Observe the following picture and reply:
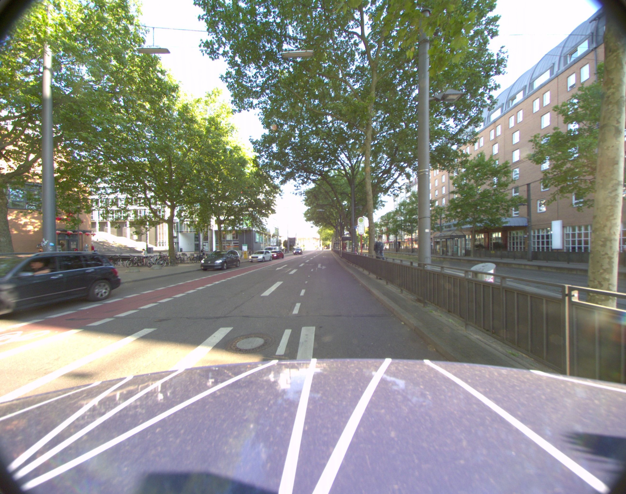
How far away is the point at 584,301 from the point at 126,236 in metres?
82.7

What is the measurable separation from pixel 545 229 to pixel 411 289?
37005mm

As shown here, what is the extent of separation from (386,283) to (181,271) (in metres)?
15.6

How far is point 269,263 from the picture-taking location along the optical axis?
1004 inches

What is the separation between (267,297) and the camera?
760 cm

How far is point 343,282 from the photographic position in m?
10.2

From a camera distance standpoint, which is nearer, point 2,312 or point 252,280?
point 2,312

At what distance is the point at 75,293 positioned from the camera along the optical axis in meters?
6.42

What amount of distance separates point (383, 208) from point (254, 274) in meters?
34.8

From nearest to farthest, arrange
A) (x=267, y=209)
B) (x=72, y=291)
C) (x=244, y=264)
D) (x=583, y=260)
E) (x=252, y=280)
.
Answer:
(x=72, y=291) < (x=252, y=280) < (x=583, y=260) < (x=244, y=264) < (x=267, y=209)

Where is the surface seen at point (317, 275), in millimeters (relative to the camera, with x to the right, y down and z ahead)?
(220, 1553, 13378)

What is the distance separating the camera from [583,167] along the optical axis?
45.8 feet

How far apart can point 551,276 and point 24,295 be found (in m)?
20.7

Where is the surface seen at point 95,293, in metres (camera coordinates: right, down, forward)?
(-7.07, 1.43, 7.12)

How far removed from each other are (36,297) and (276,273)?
10.5m

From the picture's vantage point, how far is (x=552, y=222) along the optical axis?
27.9 meters

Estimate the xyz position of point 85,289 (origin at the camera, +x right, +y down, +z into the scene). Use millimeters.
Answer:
(-6946, 1228, 6683)

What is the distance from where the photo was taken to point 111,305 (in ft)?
23.4

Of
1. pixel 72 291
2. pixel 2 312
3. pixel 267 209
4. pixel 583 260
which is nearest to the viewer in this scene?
pixel 2 312

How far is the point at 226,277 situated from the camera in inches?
515

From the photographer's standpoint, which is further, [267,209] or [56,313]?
[267,209]

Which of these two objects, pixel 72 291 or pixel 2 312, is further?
pixel 72 291

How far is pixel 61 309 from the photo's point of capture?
680 cm
